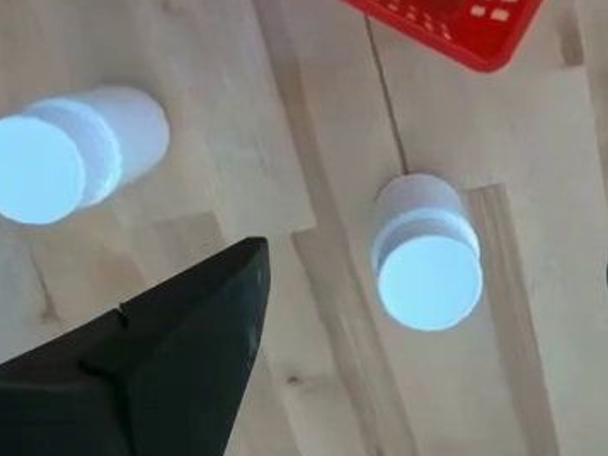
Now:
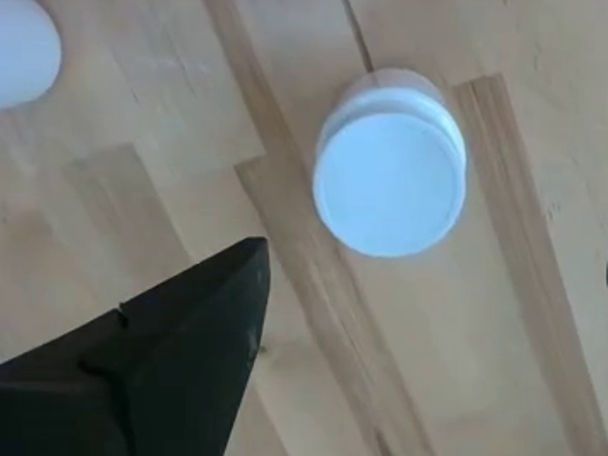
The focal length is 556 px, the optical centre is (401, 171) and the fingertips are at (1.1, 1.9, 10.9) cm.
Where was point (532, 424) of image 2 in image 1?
[503, 455]
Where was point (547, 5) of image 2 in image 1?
[542, 138]
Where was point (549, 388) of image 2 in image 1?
[520, 427]
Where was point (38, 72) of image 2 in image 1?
[150, 153]
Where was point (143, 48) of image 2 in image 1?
[233, 141]
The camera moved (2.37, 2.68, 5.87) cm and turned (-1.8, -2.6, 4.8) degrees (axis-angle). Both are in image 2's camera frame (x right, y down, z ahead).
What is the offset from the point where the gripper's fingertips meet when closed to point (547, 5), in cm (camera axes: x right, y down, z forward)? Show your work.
In image 1: (542, 138)
Lens distortion: small
With the camera's turn undone = (542, 138) rotated by (1.8, 2.6, -4.8) degrees = (566, 107)
Shift in y = 107 - 5 = 102 px
Pixels from centre = 107 - 171 = -64 px
Depth = (focal length * move down - pixels from centre * move ahead) / shift = (556 * 2.68 - (-64) * 5.87) / 102 = (1490.08 - (-375.68)) / 102 = 1865.76 / 102 = 18.3 cm
Right of the camera = (x - centre x) * depth / focal length = (547 - 401) * 18.3 / 556 = 4.8 cm
Down from the camera = (y - centre y) * depth / focal length = (5 - 171) * 18.3 / 556 = -5.5 cm
Offset = (right, down, depth) - fingertips = (4.8, -5.5, 18.3) - (1.1, 1.9, 10.9) = (3.7, -7.4, 7.4) cm
Between the fingers? no
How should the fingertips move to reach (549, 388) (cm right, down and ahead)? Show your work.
In image 1: (520, 427)
Lens distortion: small
With the camera's turn undone = (520, 427) rotated by (1.8, 2.6, -4.8) degrees = (565, 397)
Shift in x = 565 - 549 = 16 px
Pixels from centre = 565 - 401 = 164 px
Depth = (focal length * move right - pixels from centre * move ahead) / shift = (556 * 2.37 - 164 * 5.87) / 16 = (1317.72 - 962.68) / 16 = 355.04 / 16 = 22.2 cm
Right of the camera = (x - centre x) * depth / focal length = (549 - 401) * 22.2 / 556 = 5.9 cm
Down from the camera = (y - centre y) * depth / focal length = (388 - 171) * 22.2 / 556 = 8.7 cm
Offset = (right, down, depth) - fingertips = (5.9, 8.7, 22.2) - (1.1, 1.9, 10.9) = (4.8, 6.8, 11.3) cm
Between the fingers? no
